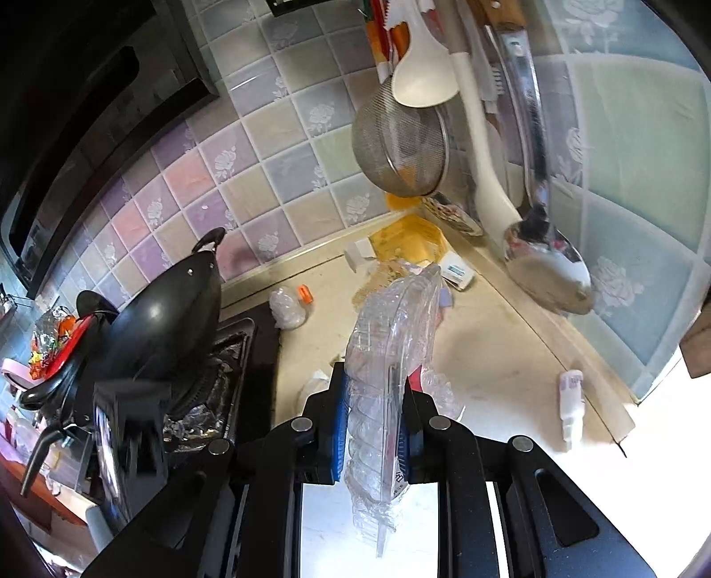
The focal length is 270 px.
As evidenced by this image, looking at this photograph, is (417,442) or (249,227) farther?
(249,227)

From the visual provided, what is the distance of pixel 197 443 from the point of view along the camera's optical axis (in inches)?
12.44

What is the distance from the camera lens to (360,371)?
0.361 ft

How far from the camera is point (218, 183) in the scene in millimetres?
479

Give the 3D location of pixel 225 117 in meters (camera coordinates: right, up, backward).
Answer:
(-0.274, 0.370, -0.402)

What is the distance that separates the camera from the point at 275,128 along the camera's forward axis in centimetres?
43.3

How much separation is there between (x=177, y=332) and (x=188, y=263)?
0.230 metres

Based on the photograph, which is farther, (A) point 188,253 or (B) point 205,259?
(A) point 188,253

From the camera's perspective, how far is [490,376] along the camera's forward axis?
277 millimetres

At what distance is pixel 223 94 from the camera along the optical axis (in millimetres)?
372

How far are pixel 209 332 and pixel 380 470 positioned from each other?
1.067 feet

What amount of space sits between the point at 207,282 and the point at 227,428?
20.9 cm

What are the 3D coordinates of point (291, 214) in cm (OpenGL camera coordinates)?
(-15.0, 18.5, -53.7)

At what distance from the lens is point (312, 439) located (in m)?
0.077

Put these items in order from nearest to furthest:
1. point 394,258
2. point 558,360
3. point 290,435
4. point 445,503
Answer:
point 445,503
point 290,435
point 558,360
point 394,258

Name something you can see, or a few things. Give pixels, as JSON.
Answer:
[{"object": "small white bottle", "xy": [570, 402]}]

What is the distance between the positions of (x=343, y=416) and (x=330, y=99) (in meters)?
0.534

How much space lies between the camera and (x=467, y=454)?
2.53 inches
